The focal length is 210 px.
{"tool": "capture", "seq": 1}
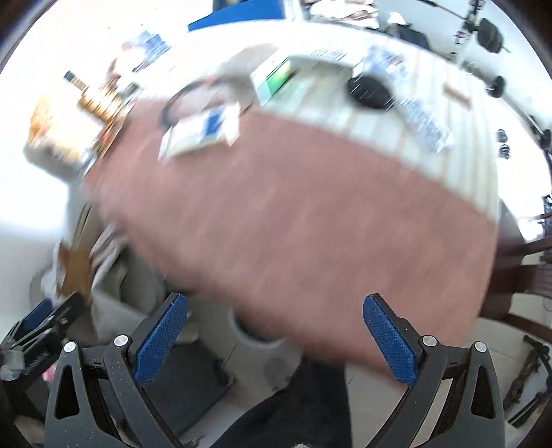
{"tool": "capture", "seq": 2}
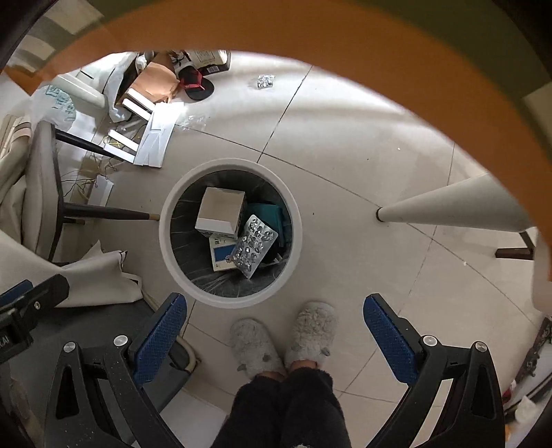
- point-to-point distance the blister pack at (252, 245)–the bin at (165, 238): 6 inches
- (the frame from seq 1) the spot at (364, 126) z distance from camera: 12 inches
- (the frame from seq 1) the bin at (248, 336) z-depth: 29 inches
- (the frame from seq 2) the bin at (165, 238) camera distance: 14 inches
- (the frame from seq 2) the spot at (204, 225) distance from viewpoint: 14 inches
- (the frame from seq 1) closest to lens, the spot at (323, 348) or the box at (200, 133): the spot at (323, 348)
